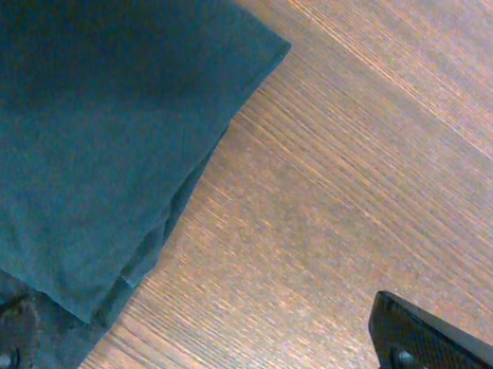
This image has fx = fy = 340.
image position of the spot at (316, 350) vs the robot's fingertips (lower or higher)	Lower.
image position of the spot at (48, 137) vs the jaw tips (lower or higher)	Higher.
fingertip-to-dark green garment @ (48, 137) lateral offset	Left: 3.9 inches.
